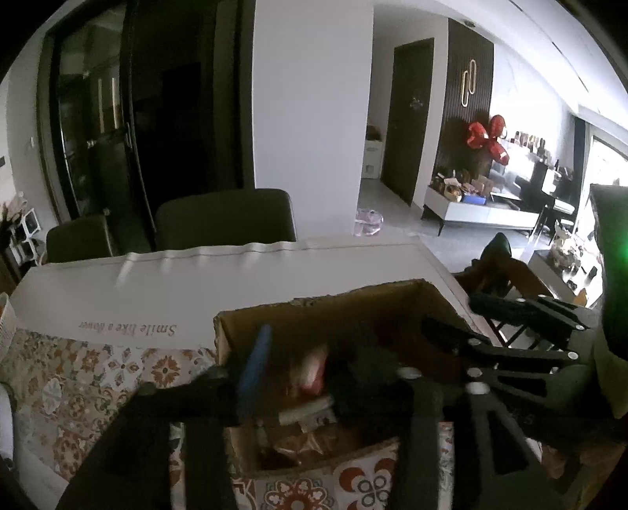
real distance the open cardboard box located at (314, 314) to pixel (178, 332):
10 inches
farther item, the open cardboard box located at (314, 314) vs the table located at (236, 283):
the table
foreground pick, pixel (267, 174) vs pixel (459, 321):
pixel (459, 321)
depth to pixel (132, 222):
51 inches
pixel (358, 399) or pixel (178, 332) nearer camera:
pixel (358, 399)
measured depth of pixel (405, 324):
12 inches
